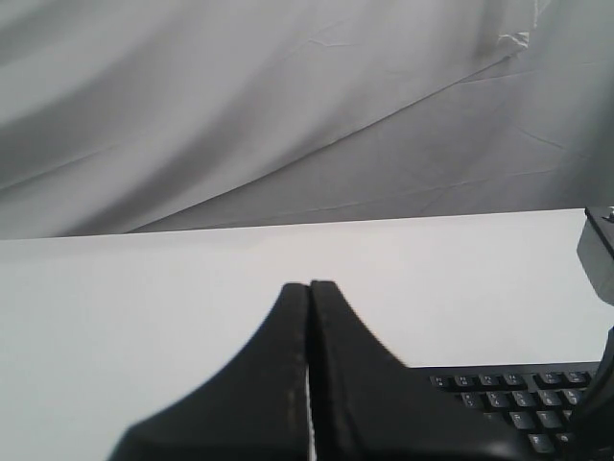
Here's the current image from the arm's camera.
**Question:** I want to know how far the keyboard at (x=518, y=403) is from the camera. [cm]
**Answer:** 23.6 centimeters.

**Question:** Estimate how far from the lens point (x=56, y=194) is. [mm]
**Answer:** 762 millimeters.

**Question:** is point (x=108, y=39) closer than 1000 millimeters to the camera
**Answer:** Yes.

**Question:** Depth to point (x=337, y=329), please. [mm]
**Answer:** 91 millimeters.

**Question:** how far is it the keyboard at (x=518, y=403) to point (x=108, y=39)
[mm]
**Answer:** 652 millimeters.

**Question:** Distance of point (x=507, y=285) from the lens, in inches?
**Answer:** 13.4 inches.

